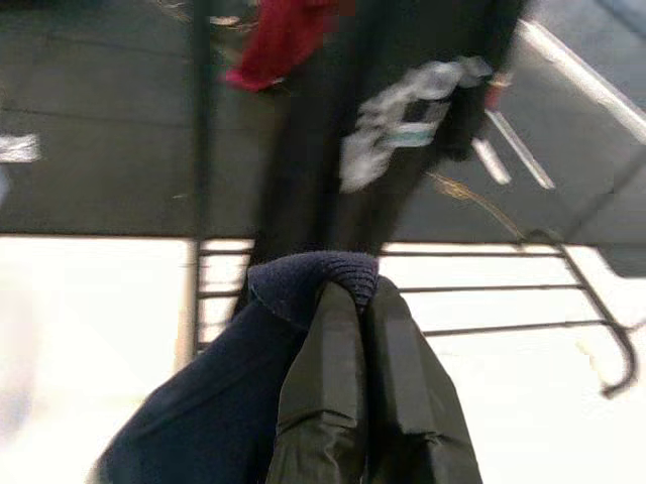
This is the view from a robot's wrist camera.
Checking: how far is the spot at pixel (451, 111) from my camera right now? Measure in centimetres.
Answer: 50.7 cm
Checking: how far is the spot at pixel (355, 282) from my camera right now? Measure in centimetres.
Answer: 8.6 cm
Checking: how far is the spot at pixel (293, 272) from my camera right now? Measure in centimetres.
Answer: 9.6 cm
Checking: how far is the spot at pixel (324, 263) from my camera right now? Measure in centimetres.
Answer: 9.3 cm
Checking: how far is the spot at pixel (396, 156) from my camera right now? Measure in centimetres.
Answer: 48.1 cm
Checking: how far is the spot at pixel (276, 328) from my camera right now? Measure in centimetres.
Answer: 10.2 cm
